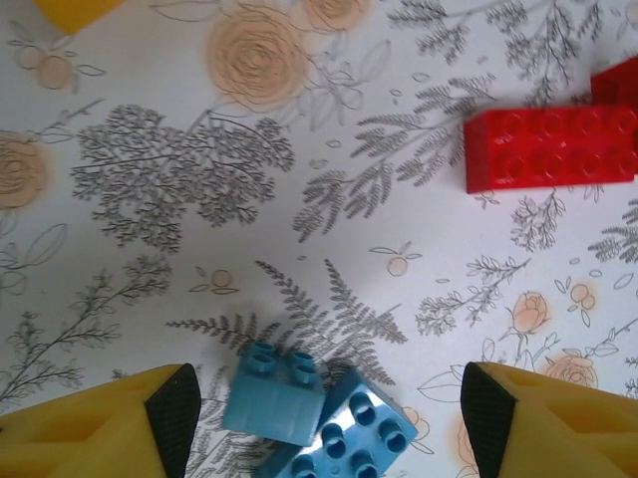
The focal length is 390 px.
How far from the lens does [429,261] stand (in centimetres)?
16.8

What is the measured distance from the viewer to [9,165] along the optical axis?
14.7 cm

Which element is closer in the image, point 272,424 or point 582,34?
point 272,424

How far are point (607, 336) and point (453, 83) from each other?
5.37 inches

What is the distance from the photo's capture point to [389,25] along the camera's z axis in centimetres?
16.3

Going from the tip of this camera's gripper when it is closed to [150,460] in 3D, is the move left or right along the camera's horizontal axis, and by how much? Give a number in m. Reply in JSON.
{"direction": "left", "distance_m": 0.033}

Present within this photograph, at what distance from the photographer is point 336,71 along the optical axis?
0.161 m

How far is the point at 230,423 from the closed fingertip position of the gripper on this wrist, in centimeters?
5.4

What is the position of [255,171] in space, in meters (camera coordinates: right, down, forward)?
(-0.027, -0.028, 0.158)

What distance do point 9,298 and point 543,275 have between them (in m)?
0.223

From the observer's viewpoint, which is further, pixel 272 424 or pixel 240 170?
pixel 240 170

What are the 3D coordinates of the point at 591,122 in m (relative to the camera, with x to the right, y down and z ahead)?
(0.107, -0.047, 0.153)

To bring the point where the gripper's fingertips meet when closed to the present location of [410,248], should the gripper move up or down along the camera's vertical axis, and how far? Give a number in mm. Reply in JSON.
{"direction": "up", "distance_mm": 31}

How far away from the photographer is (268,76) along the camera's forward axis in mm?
158

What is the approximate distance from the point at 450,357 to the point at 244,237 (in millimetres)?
103

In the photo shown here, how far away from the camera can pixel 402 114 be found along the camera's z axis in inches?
6.49

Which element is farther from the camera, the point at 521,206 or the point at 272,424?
the point at 521,206

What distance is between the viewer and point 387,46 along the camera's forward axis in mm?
163

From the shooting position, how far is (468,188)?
0.168m

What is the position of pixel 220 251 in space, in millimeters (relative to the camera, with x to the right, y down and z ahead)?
(-41, 5, 157)

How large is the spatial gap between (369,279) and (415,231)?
0.093ft

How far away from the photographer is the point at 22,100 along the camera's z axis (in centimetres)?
14.7

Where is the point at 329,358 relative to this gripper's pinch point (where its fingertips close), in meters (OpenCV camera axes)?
(0.001, 0.016, 0.070)

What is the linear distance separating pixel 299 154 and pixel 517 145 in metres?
0.086

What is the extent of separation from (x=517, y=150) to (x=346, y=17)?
8.9 cm
